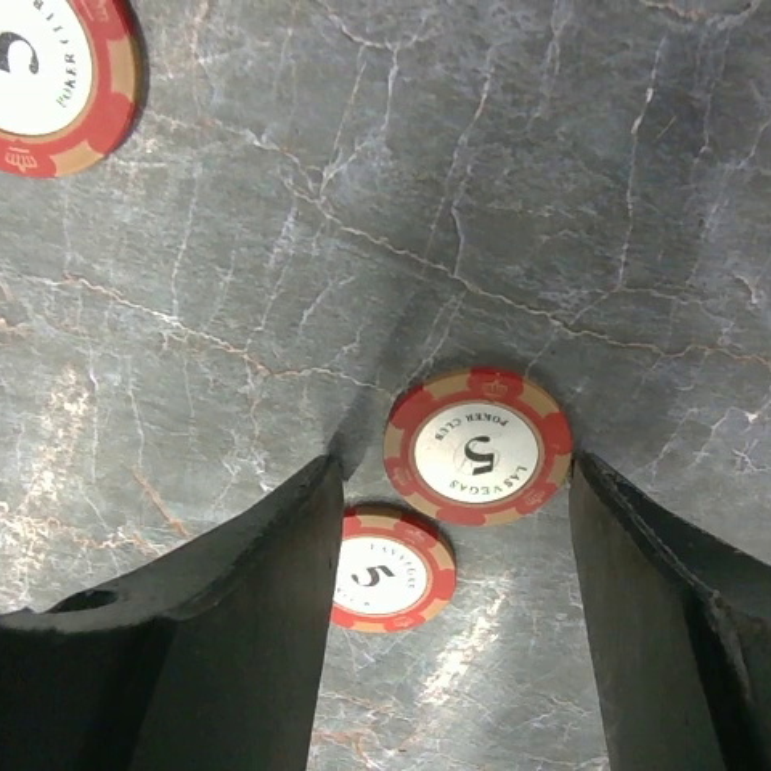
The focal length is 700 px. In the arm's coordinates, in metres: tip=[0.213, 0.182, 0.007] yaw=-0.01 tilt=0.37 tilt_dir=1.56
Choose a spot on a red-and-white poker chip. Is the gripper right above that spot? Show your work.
Red-and-white poker chip: pixel (397, 562)
Where the gripper would land: (454, 464)
Error right in the picture: about -0.013 m
Error up in the picture: about -0.028 m
Picture right, in the arm's axes = (cos(yaw), sin(yaw)) = (cos(-0.01), sin(-0.01)) = (1.000, -0.010)
Picture up, in the arm's axes = (-sin(yaw), cos(yaw)) = (0.010, 1.000)
Move = error right * picture right + error up * picture up = -0.013 * (1.000, -0.010) + (-0.028) * (0.010, 1.000) = (-0.013, -0.028) m
Target = tip + move = (0.213, 0.182) + (-0.013, -0.028) = (0.200, 0.154) m
Distance to move = sqrt((-0.013)^2 + (-0.028)^2) = 0.031 m
Lined up (within 0.02 m)? 0.031 >= 0.02, so no
